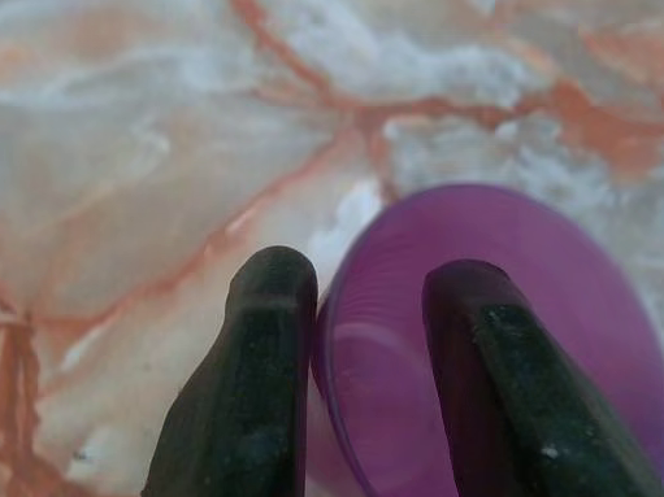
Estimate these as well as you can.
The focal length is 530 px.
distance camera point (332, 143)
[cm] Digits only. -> 22.1
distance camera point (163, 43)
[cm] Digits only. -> 22.8
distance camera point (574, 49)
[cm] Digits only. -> 27.9
